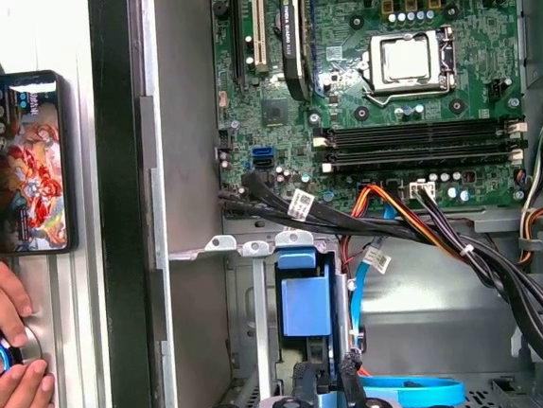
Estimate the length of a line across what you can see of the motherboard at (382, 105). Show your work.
Actual size ≈ 24.4 cm
Edge pixels: (217, 105), (522, 105)
Size in pixels = 522 − 217 = 305 px
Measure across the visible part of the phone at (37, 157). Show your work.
Actual size ≈ 16.5 cm
Edge pixels: (37, 71), (37, 253)
Size in pixels = 253 − 71 = 182 px
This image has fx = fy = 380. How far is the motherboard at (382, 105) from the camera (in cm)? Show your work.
Depth = focal length × actual size / size in pixels = 380 × 24.4 / 305 = 30.4 cm
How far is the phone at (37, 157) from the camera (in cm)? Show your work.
Depth = focal length × actual size / size in pixels = 380 × 16.5 / 182 = 34.5 cm
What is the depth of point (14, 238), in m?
0.343
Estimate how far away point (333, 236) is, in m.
0.263
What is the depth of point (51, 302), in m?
0.354
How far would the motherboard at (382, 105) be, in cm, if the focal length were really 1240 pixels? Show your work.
Depth = focal length × actual size / size in pixels = 1240 × 24.4 / 305 = 99.2 cm
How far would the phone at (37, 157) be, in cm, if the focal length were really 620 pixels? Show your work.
Depth = focal length × actual size / size in pixels = 620 × 16.5 / 182 = 56.2 cm
